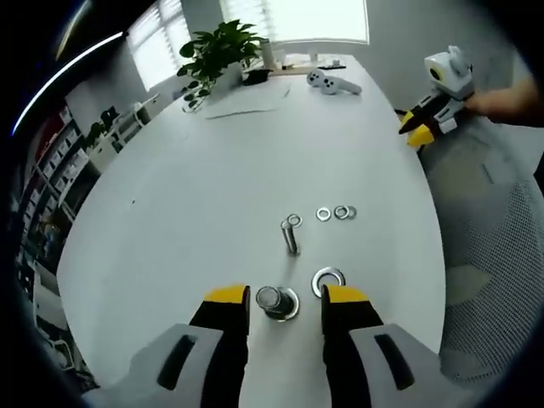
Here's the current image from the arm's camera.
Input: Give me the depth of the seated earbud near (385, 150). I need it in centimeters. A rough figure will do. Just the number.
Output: No seated earbud in view
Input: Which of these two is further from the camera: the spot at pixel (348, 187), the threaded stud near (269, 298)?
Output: spot at pixel (348, 187)
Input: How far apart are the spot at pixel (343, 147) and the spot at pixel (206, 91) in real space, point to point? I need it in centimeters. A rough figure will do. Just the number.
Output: 58
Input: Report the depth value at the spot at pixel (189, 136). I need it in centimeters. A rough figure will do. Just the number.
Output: 44
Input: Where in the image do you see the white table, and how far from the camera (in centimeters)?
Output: (212, 170), 31 centimeters
